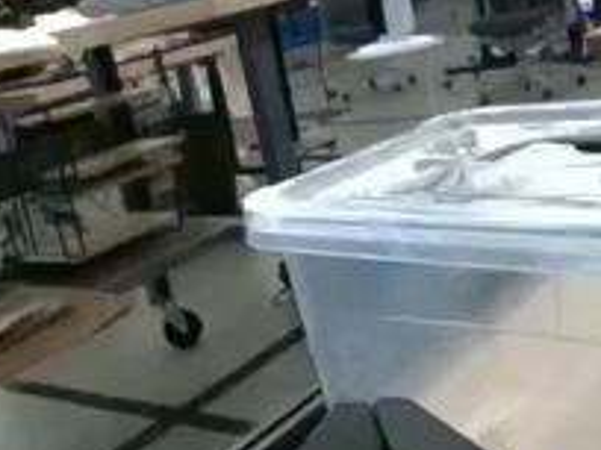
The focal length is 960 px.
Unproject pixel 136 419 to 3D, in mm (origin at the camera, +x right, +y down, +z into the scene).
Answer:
(-453, 540, 2614)

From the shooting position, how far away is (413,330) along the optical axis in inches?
14.98

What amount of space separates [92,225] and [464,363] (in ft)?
7.758

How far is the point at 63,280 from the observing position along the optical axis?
97.63 inches

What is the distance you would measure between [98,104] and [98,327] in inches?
32.46

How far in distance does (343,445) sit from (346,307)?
312mm

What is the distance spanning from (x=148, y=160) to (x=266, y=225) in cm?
241.5

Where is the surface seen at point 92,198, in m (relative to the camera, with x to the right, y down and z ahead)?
(-0.590, -0.073, 2.716)

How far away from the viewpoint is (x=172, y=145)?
9.382ft

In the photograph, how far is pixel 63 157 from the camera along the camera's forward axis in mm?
2682

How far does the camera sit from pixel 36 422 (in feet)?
8.877

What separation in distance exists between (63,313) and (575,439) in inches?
73.81

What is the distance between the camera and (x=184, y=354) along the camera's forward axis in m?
3.022

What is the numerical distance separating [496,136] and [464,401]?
14.0 centimetres

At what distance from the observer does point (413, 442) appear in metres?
0.091

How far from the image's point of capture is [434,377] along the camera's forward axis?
38.7 centimetres

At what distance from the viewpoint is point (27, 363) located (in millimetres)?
2000

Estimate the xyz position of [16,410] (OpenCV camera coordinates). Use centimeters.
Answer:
(-85.3, 55.8, 282.6)
